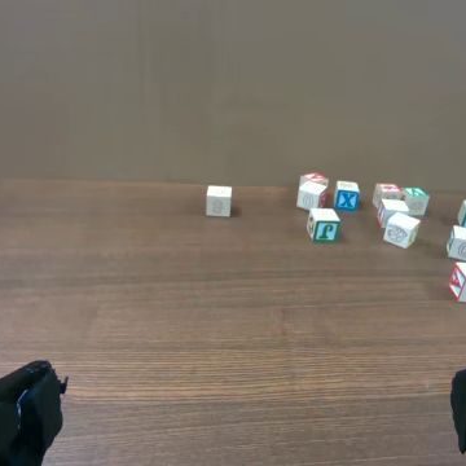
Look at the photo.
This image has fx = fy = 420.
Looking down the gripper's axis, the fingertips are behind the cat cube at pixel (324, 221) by 38 cm.
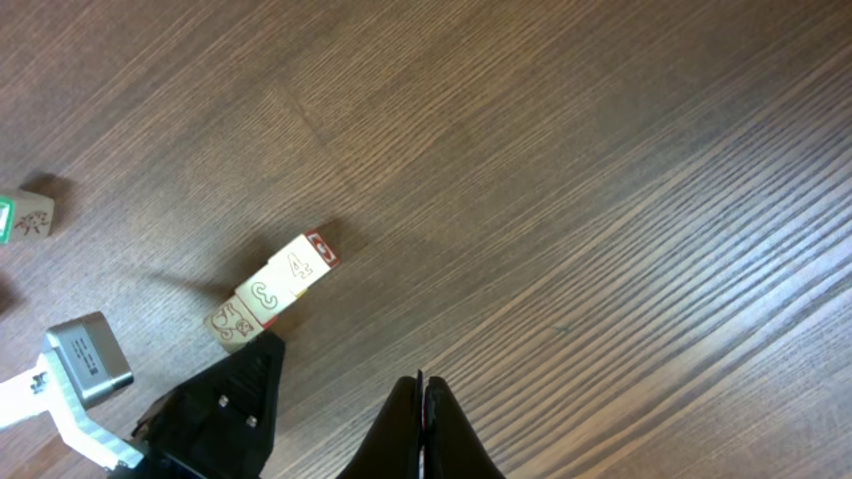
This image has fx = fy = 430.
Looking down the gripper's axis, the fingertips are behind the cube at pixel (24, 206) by 19 cm.
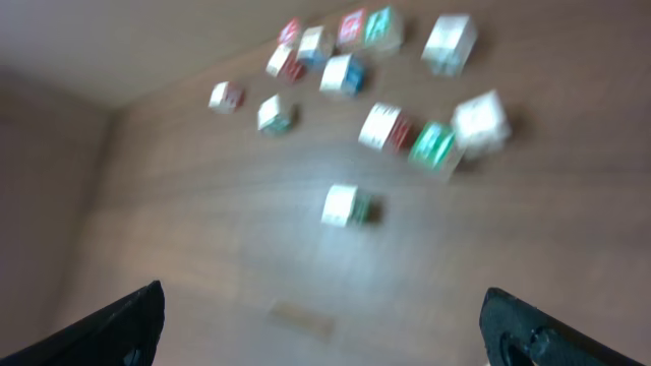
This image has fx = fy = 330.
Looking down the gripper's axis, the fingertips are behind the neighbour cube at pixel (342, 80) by 30 cm.
